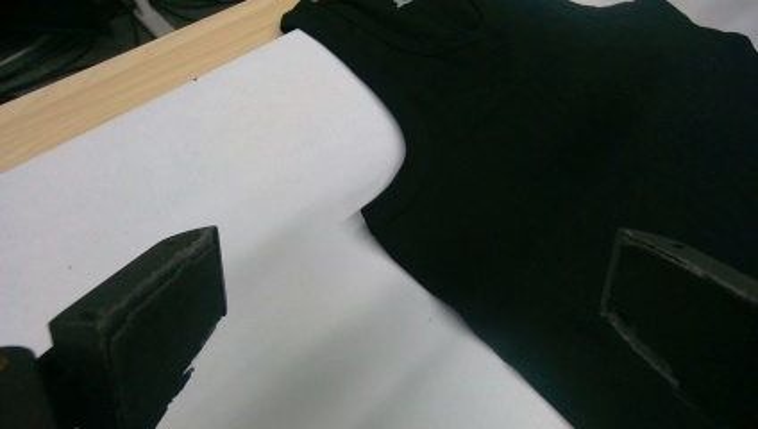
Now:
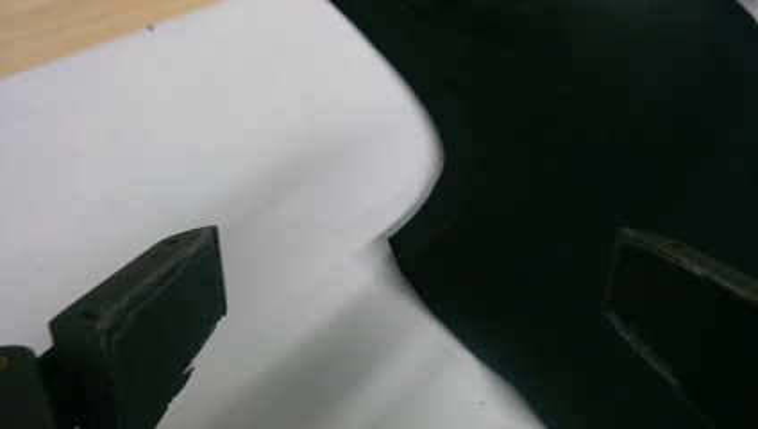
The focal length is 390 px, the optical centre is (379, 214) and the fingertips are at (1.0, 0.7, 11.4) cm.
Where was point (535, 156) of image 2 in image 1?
[479, 146]
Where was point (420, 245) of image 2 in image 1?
[384, 213]
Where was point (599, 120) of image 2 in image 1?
[535, 115]
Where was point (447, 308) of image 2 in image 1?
[417, 264]
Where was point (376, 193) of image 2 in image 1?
[356, 182]
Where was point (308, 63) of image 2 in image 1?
[307, 94]
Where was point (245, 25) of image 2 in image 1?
[262, 71]
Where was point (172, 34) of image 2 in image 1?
[211, 82]
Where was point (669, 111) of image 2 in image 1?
[598, 104]
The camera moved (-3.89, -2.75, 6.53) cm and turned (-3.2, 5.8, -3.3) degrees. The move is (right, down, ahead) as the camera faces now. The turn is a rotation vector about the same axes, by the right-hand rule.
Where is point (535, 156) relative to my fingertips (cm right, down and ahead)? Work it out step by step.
Same point in image 1: (479, 146)
Lens distortion: small
Corrected for the turn = (479, 146) rotated by (3.2, -5.8, 3.3) degrees = (443, 130)
Disparity in x = 443 - 535 = -92 px
Pixels from centre = 443 - 379 = 64 px
Depth = (focal length × move right - pixels from centre × move ahead) / disparity = (390 × (-3.89) - 64 × 6.53) / (-92) = (-1517.1 - 417.92) / (-92) = -1935.02 / (-92) = 21.0 cm
Right of the camera = (x - centre x) × depth / focal length = (535 - 379) × 21.0 / 390 = 8.4 cm
Down from the camera = (y - centre y) × depth / focal length = (156 - 214) × 21.0 / 390 = -3.1 cm
Offset = (right, down, depth) - fingertips = (8.4, -3.1, 21.0) - (1.0, 0.7, 11.4) = (7.4, -3.8, 9.6) cm
Would the fingertips close on that exact spot? no
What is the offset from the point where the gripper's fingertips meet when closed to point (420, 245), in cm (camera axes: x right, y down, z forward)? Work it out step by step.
Same point in image 1: (384, 213)
Lens distortion: small
Corrected for the turn = (384, 213) rotated by (3.2, -5.8, 3.3) degrees = (345, 190)
Disparity in x = 345 - 420 = -75 px
Pixels from centre = 345 - 379 = -34 px
Depth = (focal length × move right - pixels from centre × move ahead) / disparity = (390 × (-3.89) - (-34) × 6.53) / (-75) = (-1517.1 - (-222.02)) / (-75) = -1295.08 / (-75) = 17.3 cm
Right of the camera = (x - centre x) × depth / focal length = (420 - 379) × 17.3 / 390 = 1.8 cm
Down from the camera = (y - centre y) × depth / focal length = (245 - 214) × 17.3 / 390 = 1.4 cm
Offset = (right, down, depth) - fingertips = (1.8, 1.4, 17.3) - (1.0, 0.7, 11.4) = (0.8, 0.7, 5.9) cm
Would the fingertips close on that exact spot? no
